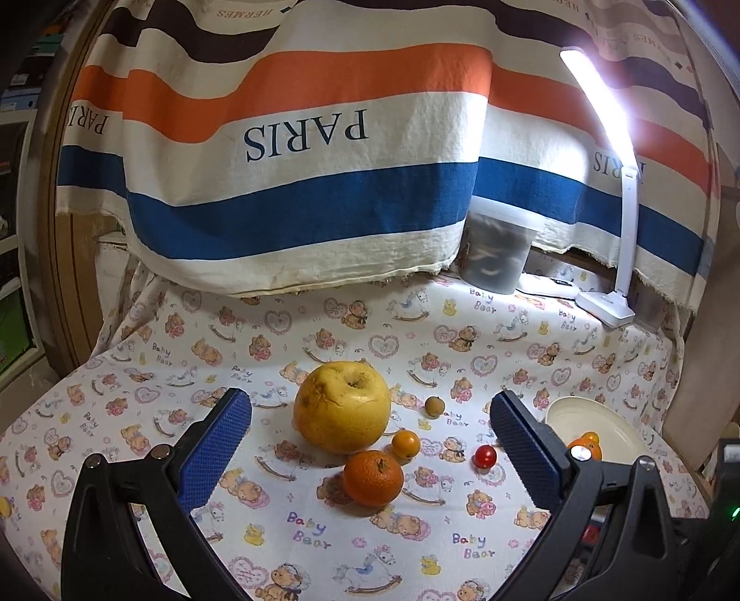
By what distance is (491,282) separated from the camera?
0.322m

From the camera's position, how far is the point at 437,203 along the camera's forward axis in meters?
0.254

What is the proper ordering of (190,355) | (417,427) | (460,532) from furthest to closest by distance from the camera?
(190,355) → (417,427) → (460,532)

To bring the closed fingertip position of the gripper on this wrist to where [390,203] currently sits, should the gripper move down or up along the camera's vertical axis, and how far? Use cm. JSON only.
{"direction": "up", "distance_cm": 13.4}

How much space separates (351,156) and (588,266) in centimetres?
44.5

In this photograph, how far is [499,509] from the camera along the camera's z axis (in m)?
0.195

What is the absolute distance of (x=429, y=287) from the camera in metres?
0.315

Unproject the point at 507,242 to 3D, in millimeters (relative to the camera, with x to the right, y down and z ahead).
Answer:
(162, -77, 297)

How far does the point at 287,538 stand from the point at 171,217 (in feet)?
1.041

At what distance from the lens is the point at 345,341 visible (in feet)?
1.133

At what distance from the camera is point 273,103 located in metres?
0.209

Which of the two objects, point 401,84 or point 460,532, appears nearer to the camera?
point 460,532

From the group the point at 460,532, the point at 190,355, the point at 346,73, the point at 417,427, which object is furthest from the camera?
the point at 190,355

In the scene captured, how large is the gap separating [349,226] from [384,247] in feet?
0.126

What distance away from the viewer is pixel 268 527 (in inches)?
6.24

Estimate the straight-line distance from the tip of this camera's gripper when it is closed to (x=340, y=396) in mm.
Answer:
103

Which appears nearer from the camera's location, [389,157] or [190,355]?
[389,157]

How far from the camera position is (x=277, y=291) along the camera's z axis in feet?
0.889

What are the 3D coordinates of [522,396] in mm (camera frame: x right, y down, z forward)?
(219, 125, 347)

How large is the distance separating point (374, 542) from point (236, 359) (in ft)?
0.910

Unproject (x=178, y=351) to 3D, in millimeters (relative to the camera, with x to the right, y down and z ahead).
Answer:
(-264, 59, 328)

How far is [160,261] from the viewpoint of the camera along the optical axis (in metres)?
0.245

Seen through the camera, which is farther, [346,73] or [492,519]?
[346,73]

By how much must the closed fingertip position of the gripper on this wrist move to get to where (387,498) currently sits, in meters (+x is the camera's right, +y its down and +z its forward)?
(0.015, 0.112, 0.054)

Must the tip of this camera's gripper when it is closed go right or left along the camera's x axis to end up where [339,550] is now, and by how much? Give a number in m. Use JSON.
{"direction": "left", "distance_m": 0.021}

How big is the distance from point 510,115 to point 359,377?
0.384m

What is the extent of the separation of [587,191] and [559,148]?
121 millimetres
